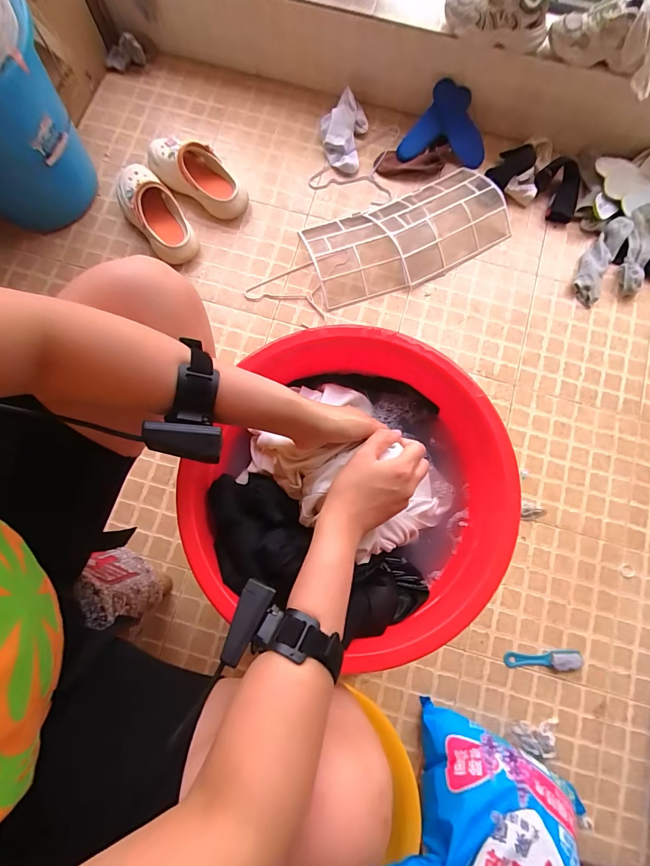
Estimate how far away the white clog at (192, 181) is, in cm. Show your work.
Edges: (151, 142), (248, 206)
Real size across the line of sight ≈ 28.3 cm
Apparent size = sqrt((248 - 151)^2 + (206 - 142)^2) = 116 px
Focal length ≈ 380 px
Depth = focal length * real size / apparent size = 380 * 28.3 / 116 = 92.7 cm
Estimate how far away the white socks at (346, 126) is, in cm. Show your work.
Edges: (349, 87), (330, 166)
Real size across the line of sight ≈ 21.0 cm
Apparent size = sqrt((349 - 330)^2 + (166 - 87)^2) = 81 px
Depth = focal length * real size / apparent size = 380 * 21.0 / 81 = 98.5 cm
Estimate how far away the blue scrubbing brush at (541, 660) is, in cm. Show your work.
Edges: (503, 661), (583, 661)
Real size across the line of sight ≈ 16.5 cm
Apparent size = 583 - 503 = 80 px
Depth = focal length * real size / apparent size = 380 * 16.5 / 80 = 78.4 cm
